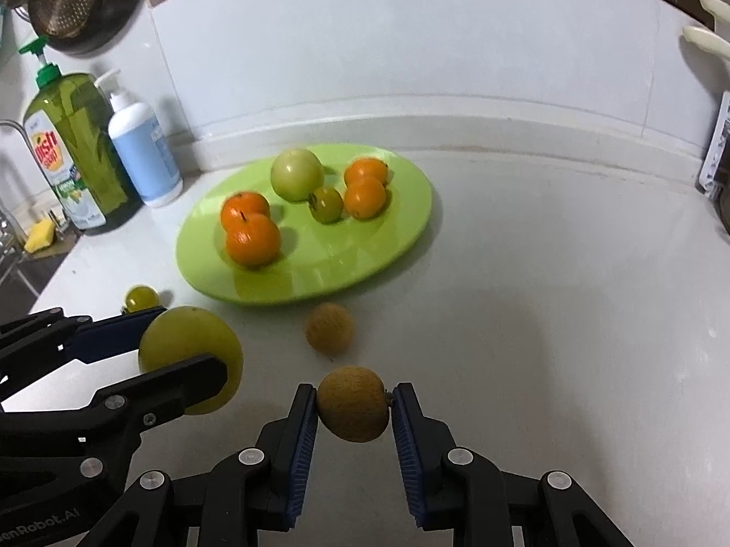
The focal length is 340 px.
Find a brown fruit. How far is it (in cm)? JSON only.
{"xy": [350, 396], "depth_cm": 10.8}
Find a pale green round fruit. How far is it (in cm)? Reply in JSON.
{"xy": [296, 172], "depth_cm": 27.5}
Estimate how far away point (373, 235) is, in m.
0.246
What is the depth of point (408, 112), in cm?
32.4
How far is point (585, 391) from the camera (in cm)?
15.5
